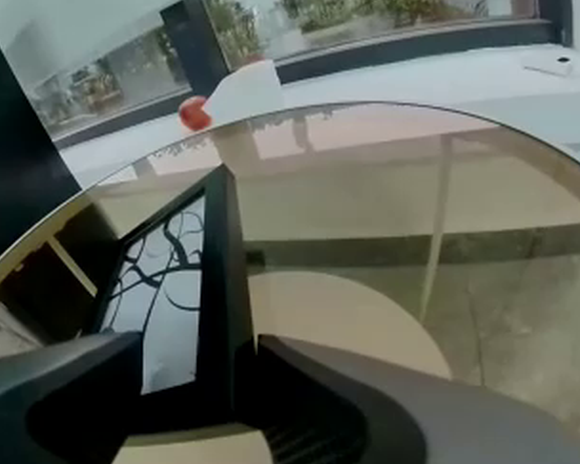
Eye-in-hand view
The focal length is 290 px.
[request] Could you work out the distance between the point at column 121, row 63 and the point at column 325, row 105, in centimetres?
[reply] Approximately 90.7 centimeters
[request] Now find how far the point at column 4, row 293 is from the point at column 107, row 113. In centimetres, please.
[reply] Approximately 91.6 centimeters
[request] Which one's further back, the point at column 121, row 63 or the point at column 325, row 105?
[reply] The point at column 121, row 63
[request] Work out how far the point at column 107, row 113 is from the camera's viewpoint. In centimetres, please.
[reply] Approximately 90.3 centimeters
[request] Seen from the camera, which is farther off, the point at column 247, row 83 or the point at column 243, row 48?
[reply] The point at column 243, row 48
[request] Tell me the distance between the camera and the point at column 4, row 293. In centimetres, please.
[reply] Approximately 25.1 centimeters
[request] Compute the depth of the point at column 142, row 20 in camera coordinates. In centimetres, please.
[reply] Approximately 52.5 centimeters
